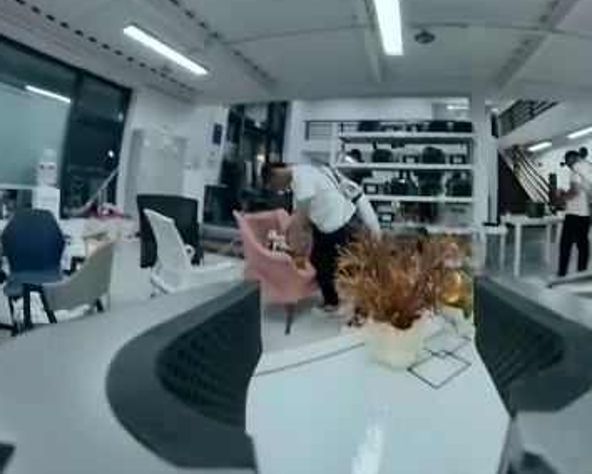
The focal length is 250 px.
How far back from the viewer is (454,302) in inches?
18.15

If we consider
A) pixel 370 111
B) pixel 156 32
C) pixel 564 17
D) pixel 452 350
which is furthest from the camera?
pixel 370 111

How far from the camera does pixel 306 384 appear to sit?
42.5 cm

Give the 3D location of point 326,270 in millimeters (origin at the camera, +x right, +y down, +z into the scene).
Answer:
(251, 285, 2194)

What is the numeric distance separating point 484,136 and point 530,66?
1252mm

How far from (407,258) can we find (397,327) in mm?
124

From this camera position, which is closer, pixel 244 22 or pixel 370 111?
pixel 244 22

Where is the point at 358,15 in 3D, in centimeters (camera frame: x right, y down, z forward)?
(44.8, -192.8, 163.4)

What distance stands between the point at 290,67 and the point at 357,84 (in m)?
1.079

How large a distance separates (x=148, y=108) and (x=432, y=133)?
4.471 m

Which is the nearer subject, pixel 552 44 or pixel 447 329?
pixel 447 329

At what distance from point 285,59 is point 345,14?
51.43 inches

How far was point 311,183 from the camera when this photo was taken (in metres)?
1.902

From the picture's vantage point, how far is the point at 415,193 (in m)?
3.049

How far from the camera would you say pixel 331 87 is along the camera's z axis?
137.88 inches

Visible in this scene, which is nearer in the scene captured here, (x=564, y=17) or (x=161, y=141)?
(x=564, y=17)

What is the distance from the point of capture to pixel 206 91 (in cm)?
428.5

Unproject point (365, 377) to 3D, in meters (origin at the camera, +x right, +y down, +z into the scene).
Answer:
(0.104, 0.247, 0.426)

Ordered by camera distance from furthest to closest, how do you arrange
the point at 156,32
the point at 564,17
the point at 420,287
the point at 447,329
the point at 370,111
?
the point at 370,111 > the point at 156,32 > the point at 564,17 > the point at 447,329 > the point at 420,287

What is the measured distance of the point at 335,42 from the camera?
2.376 meters

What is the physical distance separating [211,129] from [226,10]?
3.219 m

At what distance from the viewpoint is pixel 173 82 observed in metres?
3.995

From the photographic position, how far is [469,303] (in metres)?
0.445
